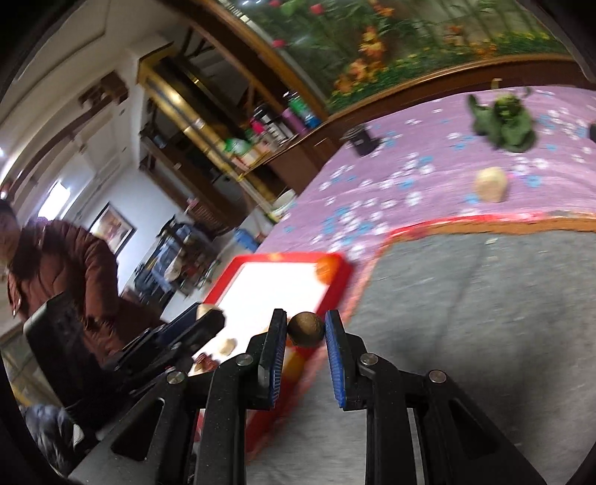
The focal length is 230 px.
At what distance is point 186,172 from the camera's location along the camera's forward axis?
3317mm

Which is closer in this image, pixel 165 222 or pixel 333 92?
pixel 333 92

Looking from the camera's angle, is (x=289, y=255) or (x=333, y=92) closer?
(x=289, y=255)

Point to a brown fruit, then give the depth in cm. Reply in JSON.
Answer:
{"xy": [306, 329], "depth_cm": 12.0}

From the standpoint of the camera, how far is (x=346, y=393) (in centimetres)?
6.7

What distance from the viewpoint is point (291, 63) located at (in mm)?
1096

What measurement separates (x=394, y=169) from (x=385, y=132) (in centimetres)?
22.4

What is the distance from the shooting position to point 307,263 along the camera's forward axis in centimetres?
32.3

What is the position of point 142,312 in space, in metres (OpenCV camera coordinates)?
(-0.516, 0.176, 0.587)

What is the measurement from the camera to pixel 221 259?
3320 mm

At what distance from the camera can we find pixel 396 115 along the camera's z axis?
0.54 m

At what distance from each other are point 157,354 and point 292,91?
1.62 metres

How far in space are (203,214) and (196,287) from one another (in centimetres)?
154.7

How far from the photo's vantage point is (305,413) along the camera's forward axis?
17.2 cm

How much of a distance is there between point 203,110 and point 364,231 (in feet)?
7.43

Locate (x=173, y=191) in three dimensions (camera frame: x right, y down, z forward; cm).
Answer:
(-292.6, -145.2, 437.7)

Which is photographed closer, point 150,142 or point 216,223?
point 150,142

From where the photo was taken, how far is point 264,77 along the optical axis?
1272 mm
